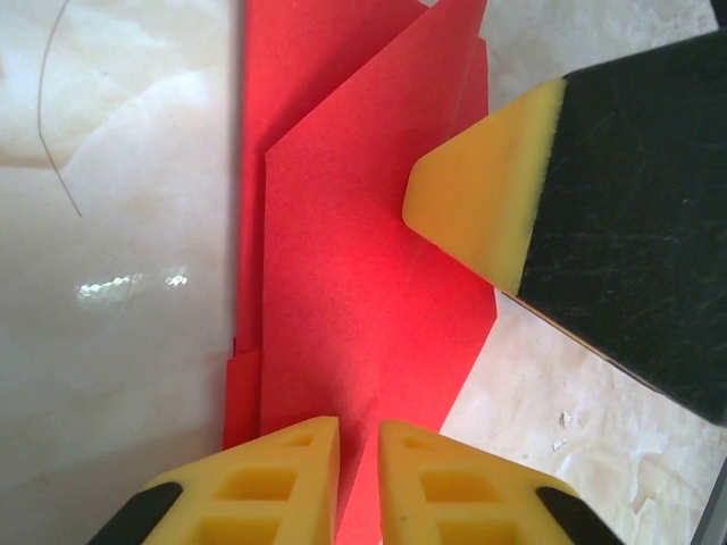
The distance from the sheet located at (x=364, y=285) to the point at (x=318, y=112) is 1.6 inches.
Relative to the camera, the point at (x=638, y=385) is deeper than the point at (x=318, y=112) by 5.1 inches.
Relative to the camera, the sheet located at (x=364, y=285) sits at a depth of 4.3 inches.
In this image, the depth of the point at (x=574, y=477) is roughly 7.2 inches.
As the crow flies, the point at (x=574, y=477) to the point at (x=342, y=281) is 5.7 inches.
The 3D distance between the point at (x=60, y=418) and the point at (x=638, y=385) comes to 10.0 inches.
